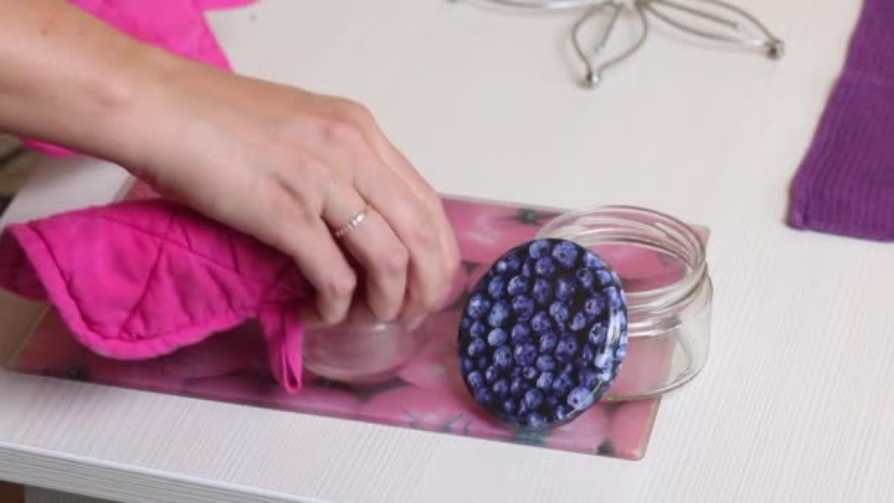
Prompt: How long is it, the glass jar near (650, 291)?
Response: 8.3 cm

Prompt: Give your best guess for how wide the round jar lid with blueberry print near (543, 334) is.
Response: 8.2 cm

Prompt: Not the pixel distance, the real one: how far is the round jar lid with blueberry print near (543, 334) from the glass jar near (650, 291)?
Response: 5.4 cm

